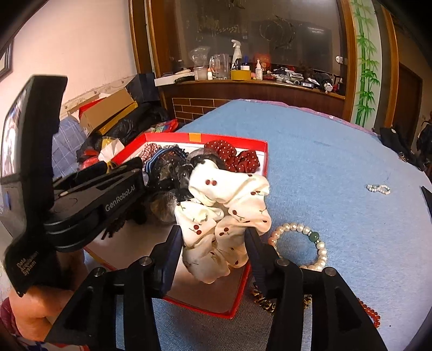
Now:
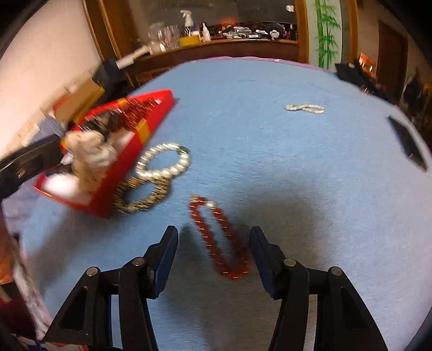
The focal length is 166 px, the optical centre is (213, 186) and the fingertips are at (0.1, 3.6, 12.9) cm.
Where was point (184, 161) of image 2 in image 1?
[325, 252]
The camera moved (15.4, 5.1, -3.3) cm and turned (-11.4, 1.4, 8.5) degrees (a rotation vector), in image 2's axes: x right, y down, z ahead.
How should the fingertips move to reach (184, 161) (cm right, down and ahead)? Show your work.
Match in image 1: (325, 252)
Lens distortion: too large to triangulate
Depth by eye ≈ 18.2 cm
Right of the camera = (x - centre x) * depth / focal length = (184 - 213) * 18.2 / 166 = -3.2 cm
Down from the camera = (y - centre y) * depth / focal length = (161 - 186) * 18.2 / 166 = -2.7 cm
From the fingertips = (right, down, depth) - fingertips = (-3.2, -2.7, 18.2) - (0.1, 3.6, 12.9) = (-3.3, -6.3, 5.3) cm
Between the fingers? no
